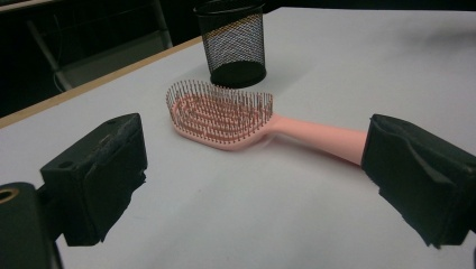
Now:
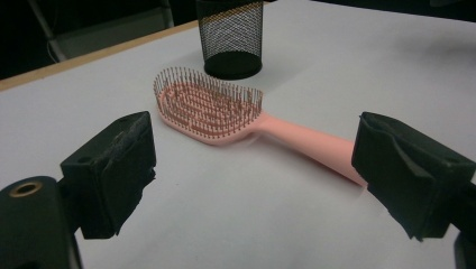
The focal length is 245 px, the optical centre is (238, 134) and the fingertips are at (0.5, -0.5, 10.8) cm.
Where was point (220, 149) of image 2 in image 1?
[236, 153]
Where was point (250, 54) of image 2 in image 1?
[254, 62]
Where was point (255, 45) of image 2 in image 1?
[258, 53]
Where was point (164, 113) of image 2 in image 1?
[178, 125]
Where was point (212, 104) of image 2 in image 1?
[224, 112]
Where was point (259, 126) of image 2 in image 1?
[273, 127]
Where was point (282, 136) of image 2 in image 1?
[297, 134]
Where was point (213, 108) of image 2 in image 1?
[226, 115]
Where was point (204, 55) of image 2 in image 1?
[210, 67]
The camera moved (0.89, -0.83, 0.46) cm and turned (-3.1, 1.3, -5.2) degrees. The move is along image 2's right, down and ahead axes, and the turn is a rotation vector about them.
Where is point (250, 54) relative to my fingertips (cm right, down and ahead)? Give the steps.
Match in image 1: (254, 62)
Lens distortion: small
With the camera's turn undone = (254, 62) rotated by (3.1, -1.3, 5.2) degrees = (256, 49)
Shift in x = 256 - 250 = 6 px, too small to triangulate
Depth by eye ≈ 32.2 cm
Right of the camera = (x - centre x) · depth / focal length = (250 - 238) · 32.2 / 245 = 1.6 cm
Down from the camera = (y - centre y) · depth / focal length = (54 - 134) · 32.2 / 245 = -10.5 cm
Offset = (right, down, depth) - fingertips = (1.6, -10.5, 32.2) - (0.5, -0.5, 10.8) = (1.1, -10.0, 21.4) cm
Is that point where the fingertips would close? no
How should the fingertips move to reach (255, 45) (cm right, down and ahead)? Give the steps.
Match in image 1: (258, 53)
Lens distortion: small
With the camera's turn undone = (258, 53) rotated by (3.1, -1.3, 5.2) degrees = (261, 40)
Shift in x = 261 - 255 = 6 px, too small to triangulate
Depth by eye ≈ 32.0 cm
Right of the camera = (x - centre x) · depth / focal length = (255 - 238) · 32.0 / 245 = 2.2 cm
Down from the camera = (y - centre y) · depth / focal length = (45 - 134) · 32.0 / 245 = -11.6 cm
Offset = (right, down, depth) - fingertips = (2.2, -11.6, 32.0) - (0.5, -0.5, 10.8) = (1.7, -11.1, 21.2) cm
Is that point where the fingertips would close? no
